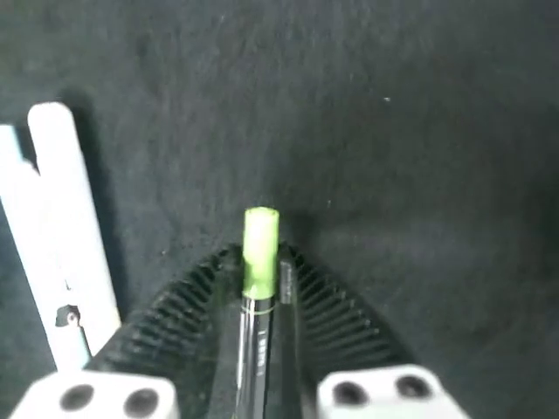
camera-nearest of the spot at <386, 122> and the spot at <505, 352>	The spot at <386, 122>
larger camera distance the green-capped pen at pixel <258, 249> or the spot at <155, 357>	The green-capped pen at pixel <258, 249>
spatial distance the spot at <505, 352> to the green-capped pen at pixel <258, 249>	112 millimetres
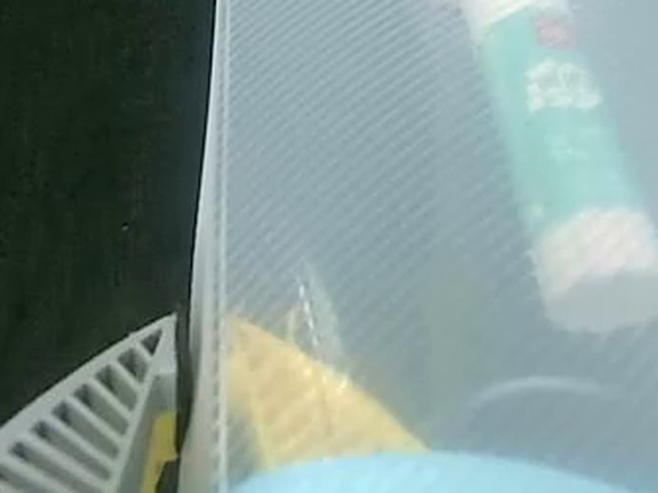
camera-nearest of the spot at <627, 63> and the spot at <499, 343>	The spot at <499, 343>
spatial distance the spot at <493, 225> to the round tube at pixel <561, 137>	32 millimetres
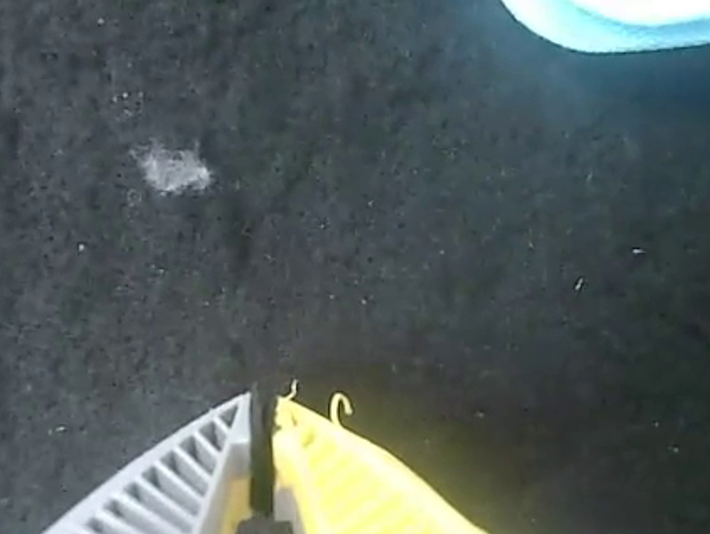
camera-nearest of the spot at <24, 443> and the spot at <120, 494>	The spot at <120, 494>
spatial distance the black cloth at pixel <73, 243> to the spot at <199, 36>	56 millimetres
